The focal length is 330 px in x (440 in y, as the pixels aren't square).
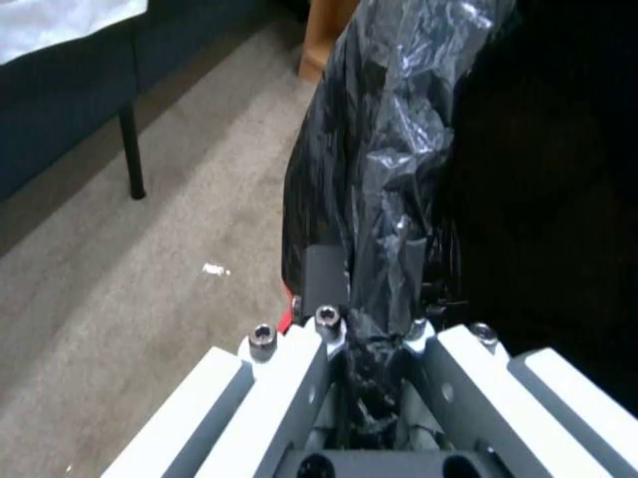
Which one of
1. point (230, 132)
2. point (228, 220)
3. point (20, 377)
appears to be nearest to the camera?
point (20, 377)

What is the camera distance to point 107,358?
493 millimetres

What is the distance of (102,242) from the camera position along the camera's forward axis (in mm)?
583

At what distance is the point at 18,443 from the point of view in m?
0.42

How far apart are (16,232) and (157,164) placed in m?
0.26

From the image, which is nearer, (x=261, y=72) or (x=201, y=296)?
(x=201, y=296)

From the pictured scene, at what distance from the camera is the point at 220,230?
26.44 inches

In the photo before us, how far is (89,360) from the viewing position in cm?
48.4

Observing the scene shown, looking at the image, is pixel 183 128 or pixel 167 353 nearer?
pixel 167 353

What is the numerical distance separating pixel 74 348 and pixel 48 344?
36mm

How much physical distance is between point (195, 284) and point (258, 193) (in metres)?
0.23

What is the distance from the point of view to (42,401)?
1.453 ft

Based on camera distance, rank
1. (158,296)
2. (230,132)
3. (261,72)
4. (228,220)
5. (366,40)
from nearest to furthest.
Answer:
1. (366,40)
2. (158,296)
3. (228,220)
4. (230,132)
5. (261,72)

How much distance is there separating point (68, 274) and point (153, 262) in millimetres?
130

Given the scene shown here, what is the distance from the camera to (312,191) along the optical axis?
13.1cm

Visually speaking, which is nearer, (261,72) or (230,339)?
(230,339)

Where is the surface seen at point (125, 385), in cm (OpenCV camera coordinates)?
(-28.6, 16.8, 48.3)

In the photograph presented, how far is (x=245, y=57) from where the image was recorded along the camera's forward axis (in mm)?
1038

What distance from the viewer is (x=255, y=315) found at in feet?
1.97

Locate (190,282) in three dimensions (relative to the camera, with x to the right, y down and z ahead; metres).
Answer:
(-0.232, 0.063, 0.595)

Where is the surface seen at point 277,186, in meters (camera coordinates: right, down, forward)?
(-0.094, -0.091, 0.781)

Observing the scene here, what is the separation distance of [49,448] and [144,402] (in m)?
0.11

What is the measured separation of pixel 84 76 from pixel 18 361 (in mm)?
318
